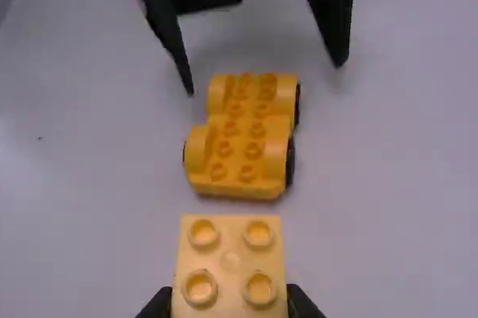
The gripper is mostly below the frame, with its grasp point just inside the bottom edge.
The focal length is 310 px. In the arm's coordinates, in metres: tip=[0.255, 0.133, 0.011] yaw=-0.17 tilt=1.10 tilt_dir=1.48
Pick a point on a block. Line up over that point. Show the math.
Block: pixel (239, 155)
Where the gripper would land: (232, 303)
Error right in the picture ≈ -0.001 m
Error up in the picture ≈ 0.092 m
Picture right, in the arm's axes = (cos(yaw), sin(yaw)) = (cos(-0.17), sin(-0.17)) = (0.986, -0.169)
Picture up, in the arm's axes = (-sin(yaw), cos(yaw)) = (0.169, 0.986)
Move = error right · picture right + error up · picture up = -0.001 · (0.986, -0.169) + 0.092 · (0.169, 0.986) = (0.015, 0.091) m
Target = tip + move = (0.255, 0.133) + (0.015, 0.091) = (0.270, 0.224) m
Length of the move = √(0.015² + 0.091²) = 0.092 m
Lined up before moving (within 0.02 m)? 0.092 ≥ 0.02, so no
